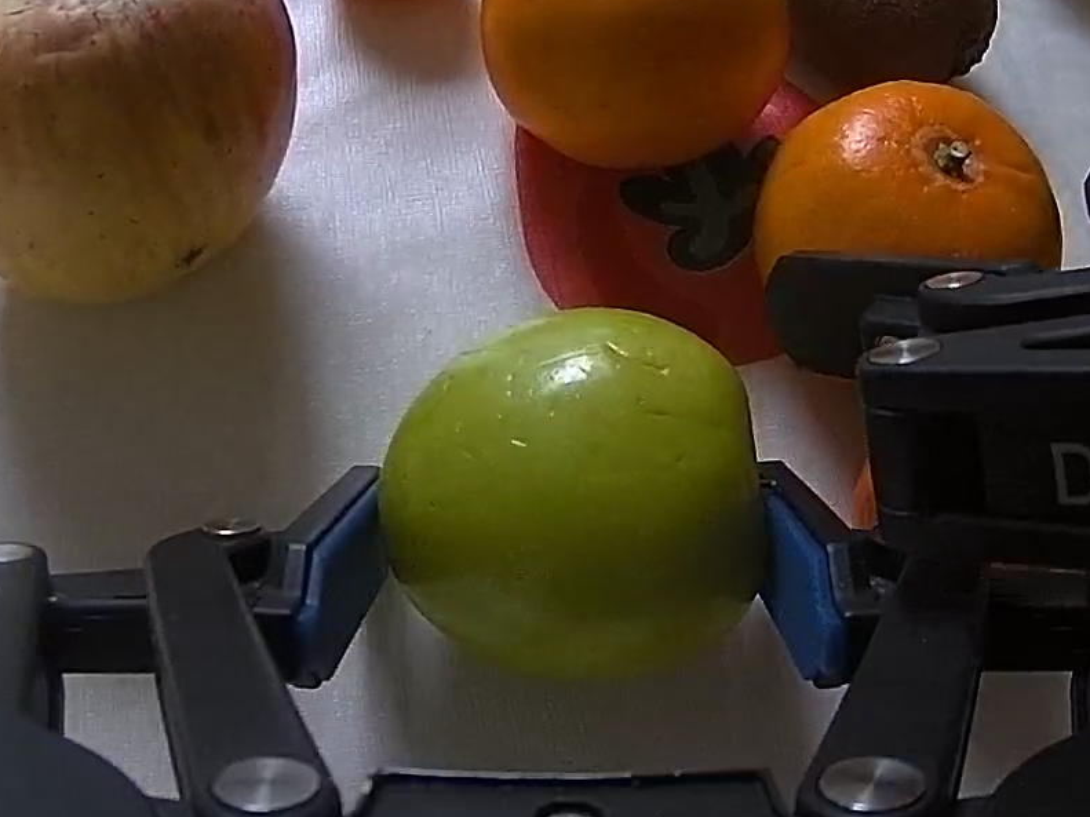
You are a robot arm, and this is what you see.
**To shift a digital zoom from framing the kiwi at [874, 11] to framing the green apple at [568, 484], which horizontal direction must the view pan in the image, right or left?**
Left.

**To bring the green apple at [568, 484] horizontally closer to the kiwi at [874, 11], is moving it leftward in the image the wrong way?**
Yes.

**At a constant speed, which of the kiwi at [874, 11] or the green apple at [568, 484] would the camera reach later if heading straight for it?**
The kiwi.

